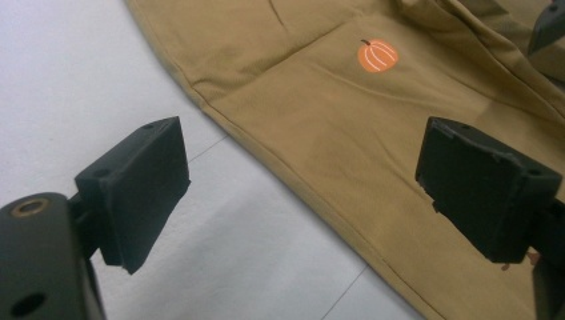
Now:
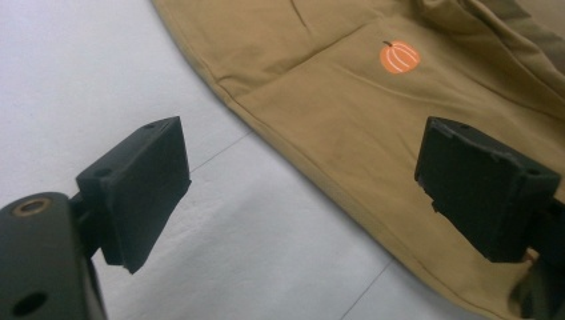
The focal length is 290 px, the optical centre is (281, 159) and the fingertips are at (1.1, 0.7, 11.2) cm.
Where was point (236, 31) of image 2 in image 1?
[212, 33]
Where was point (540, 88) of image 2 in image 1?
[517, 85]
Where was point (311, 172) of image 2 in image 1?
[285, 175]
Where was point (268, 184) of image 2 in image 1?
[244, 189]
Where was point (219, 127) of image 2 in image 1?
[194, 132]
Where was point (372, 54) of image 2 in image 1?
[350, 52]
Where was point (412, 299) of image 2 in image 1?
[386, 303]
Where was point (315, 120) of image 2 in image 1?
[291, 121]
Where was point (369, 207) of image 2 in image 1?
[344, 209]
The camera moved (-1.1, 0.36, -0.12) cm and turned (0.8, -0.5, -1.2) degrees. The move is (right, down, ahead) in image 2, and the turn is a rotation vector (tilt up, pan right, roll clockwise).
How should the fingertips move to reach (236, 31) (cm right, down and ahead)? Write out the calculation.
In image 1: (212, 33)
Lens distortion: small
Corrected for the turn = (212, 33) rotated by (-0.8, 0.5, 1.2) degrees = (218, 37)
Parallax in x = 218 - 236 = -18 px
Pixels from centre = 218 - 281 = -63 px
Depth = (focal length × move right - pixels from centre × move ahead) / parallax = (290 × (-1.1) - (-63) × (-0.12)) / (-18) = (-319 - 7.56) / (-18) = -326.56 / (-18) = 18.1 cm
Right of the camera = (x - centre x) × depth / focal length = (236 - 281) × 18.1 / 290 = -2.8 cm
Down from the camera = (y - centre y) × depth / focal length = (31 - 159) × 18.1 / 290 = -8.0 cm
From the fingertips = (right, down, depth) - fingertips = (-2.8, -8.0, 18.1) - (1.1, 0.7, 11.2) = (-3.9, -8.7, 6.9) cm
Would closing now pinch that exact spot? no
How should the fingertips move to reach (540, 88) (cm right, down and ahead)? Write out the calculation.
In image 1: (517, 85)
Lens distortion: small
Corrected for the turn = (517, 85) rotated by (-0.8, 0.5, 1.2) degrees = (522, 94)
Parallax in x = 522 - 540 = -18 px
Pixels from centre = 522 - 281 = 241 px
Depth = (focal length × move right - pixels from centre × move ahead) / parallax = (290 × (-1.1) - 241 × (-0.12)) / (-18) = (-319 - (-28.92)) / (-18) = -290.08 / (-18) = 16.1 cm
Right of the camera ≈ 14.6 cm
Down from the camera ≈ -4.0 cm
From the fingertips = (right, down, depth) - fingertips = (14.6, -4.0, 16.1) - (1.1, 0.7, 11.2) = (13.5, -4.7, 4.9) cm
Would closing now pinch that exact spot? no
